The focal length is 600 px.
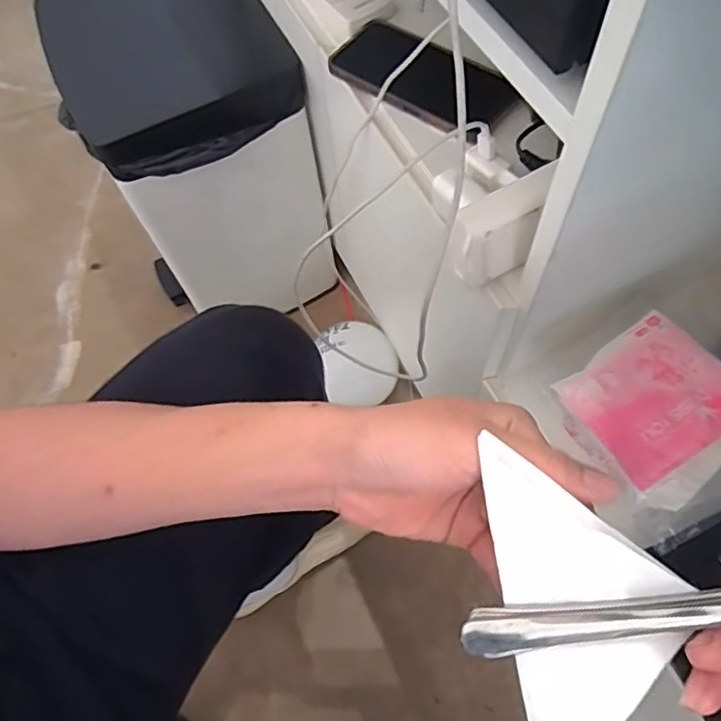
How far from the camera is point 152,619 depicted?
436mm

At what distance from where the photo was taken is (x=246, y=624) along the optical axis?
0.803m

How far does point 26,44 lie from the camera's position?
4.307 feet

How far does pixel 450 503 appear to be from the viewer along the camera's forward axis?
0.982ft

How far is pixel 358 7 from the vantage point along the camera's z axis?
0.569m

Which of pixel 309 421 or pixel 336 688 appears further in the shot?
pixel 336 688

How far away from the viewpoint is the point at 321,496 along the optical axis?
11.99 inches

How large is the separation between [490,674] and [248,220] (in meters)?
0.766

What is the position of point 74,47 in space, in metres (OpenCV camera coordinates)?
(-0.326, -0.358, 0.699)

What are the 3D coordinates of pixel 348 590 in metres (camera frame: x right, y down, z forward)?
(-0.014, 0.314, 0.820)

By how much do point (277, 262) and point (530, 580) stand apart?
0.899 m

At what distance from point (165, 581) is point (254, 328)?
0.643 ft

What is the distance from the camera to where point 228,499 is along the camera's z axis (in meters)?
0.322

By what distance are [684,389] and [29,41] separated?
1469 millimetres

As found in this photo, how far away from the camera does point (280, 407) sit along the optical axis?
316 mm

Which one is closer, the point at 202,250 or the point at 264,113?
the point at 264,113

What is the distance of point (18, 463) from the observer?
0.328m

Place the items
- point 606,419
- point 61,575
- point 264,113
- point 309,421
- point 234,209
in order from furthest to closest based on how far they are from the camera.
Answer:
point 234,209
point 264,113
point 606,419
point 61,575
point 309,421

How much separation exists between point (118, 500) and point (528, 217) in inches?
12.16

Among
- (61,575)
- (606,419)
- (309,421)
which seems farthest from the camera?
(606,419)

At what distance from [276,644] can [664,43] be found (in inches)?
30.63

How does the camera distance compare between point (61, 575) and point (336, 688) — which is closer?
point (61, 575)

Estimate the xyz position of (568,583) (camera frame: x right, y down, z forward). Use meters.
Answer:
(0.088, 0.094, 0.250)
